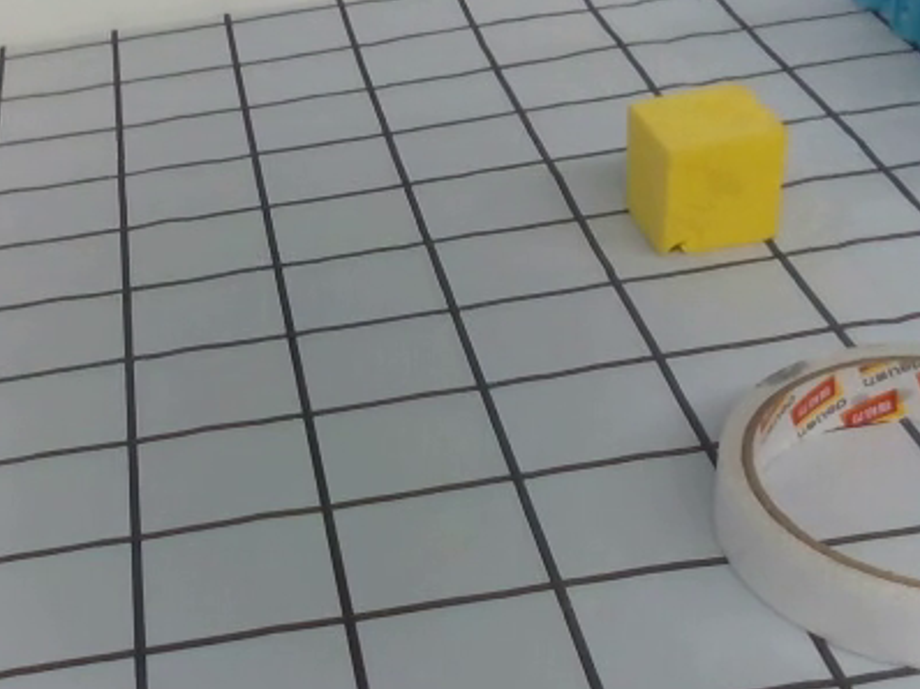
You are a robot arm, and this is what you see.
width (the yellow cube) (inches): 2
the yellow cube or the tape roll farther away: yellow cube
